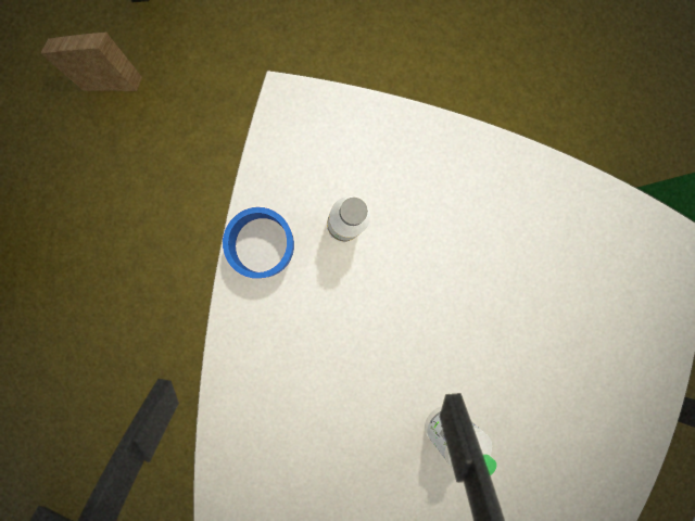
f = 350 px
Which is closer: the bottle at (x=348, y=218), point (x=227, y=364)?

bottle at (x=348, y=218)

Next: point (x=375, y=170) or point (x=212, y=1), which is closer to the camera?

point (x=375, y=170)

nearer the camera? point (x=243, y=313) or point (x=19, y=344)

point (x=243, y=313)

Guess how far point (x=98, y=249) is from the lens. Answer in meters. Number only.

1.245

